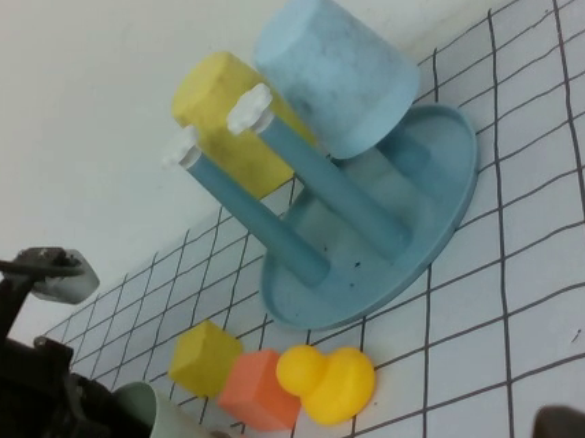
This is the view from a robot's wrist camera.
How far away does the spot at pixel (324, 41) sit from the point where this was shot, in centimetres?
44.0 centimetres

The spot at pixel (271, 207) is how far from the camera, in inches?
24.1 inches

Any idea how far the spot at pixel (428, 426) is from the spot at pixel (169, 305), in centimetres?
31.6 centimetres

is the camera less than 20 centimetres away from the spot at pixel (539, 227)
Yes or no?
no

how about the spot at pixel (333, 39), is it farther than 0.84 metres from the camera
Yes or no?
no

